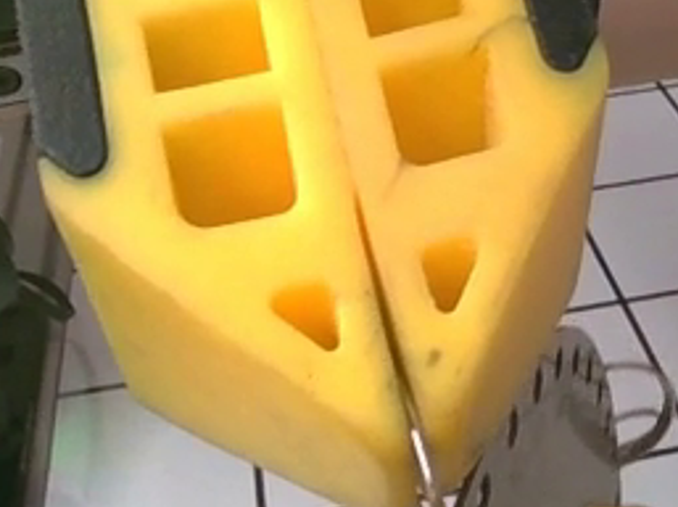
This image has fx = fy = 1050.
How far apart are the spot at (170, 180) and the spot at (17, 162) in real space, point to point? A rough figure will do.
about 26 in
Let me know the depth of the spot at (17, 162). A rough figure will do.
about 28 in
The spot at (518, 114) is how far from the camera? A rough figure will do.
about 4 in
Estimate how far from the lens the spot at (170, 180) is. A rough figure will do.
about 3 in
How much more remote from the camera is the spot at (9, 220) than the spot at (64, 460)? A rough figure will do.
about 6 in
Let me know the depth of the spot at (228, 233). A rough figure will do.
about 3 in
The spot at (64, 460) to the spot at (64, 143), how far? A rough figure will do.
about 18 in
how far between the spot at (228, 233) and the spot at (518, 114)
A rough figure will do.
about 1 in
